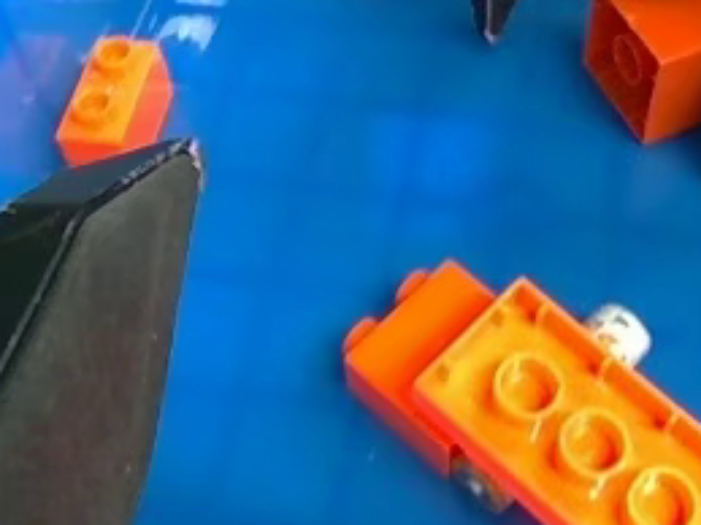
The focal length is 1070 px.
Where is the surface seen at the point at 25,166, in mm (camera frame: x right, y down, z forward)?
(-67, -21, 230)

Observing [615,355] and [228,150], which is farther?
[228,150]

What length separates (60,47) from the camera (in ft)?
0.774

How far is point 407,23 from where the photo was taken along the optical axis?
264 millimetres

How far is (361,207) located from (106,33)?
0.075 m

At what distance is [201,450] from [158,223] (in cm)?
12.5

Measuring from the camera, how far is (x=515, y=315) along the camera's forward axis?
19.5cm

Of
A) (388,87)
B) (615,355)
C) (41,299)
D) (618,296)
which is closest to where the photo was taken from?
(41,299)

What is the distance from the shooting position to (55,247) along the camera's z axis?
77 mm

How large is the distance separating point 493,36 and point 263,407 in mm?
105

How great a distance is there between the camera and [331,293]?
0.742 ft

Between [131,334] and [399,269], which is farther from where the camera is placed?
[399,269]

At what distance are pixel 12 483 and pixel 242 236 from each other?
0.168 metres

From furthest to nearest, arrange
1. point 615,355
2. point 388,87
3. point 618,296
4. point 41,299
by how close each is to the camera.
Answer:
1. point 388,87
2. point 618,296
3. point 615,355
4. point 41,299

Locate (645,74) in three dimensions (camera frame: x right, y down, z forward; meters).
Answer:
(0.064, -0.041, 0.225)

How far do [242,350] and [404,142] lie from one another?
2.40 inches

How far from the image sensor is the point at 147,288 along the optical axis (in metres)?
0.091

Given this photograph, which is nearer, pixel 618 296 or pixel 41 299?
pixel 41 299

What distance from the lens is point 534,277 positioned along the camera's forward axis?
224 millimetres

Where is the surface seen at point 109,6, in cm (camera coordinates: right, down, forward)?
(-5.7, -6.1, 25.5)

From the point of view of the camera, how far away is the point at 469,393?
0.189 m

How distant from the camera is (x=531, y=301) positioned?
0.192m
